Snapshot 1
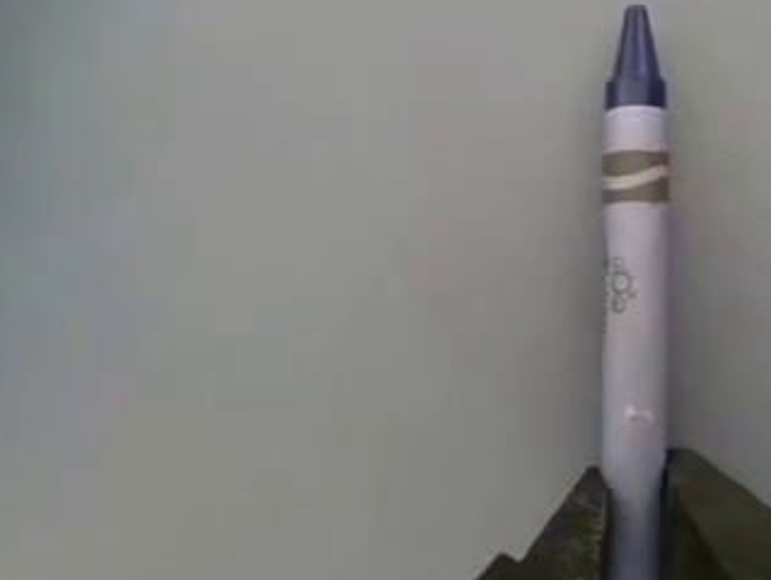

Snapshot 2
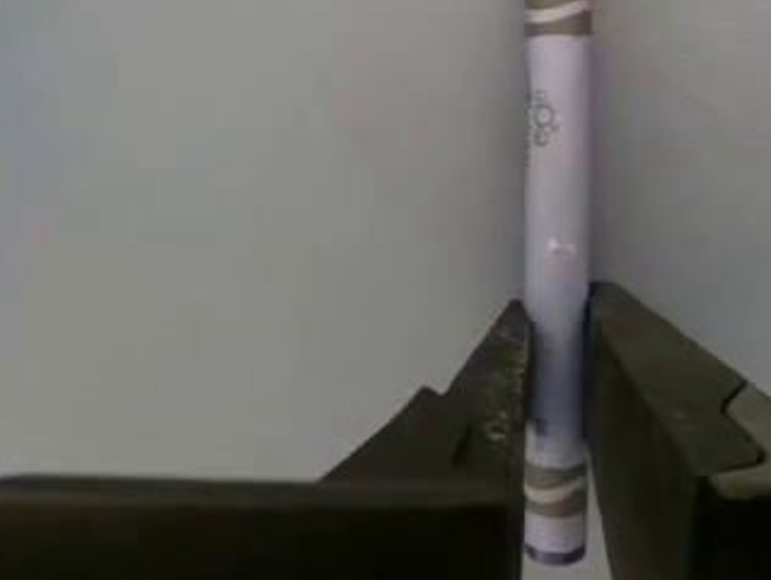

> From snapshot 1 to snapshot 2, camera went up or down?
Down
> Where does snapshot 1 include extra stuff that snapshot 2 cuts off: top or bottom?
Top
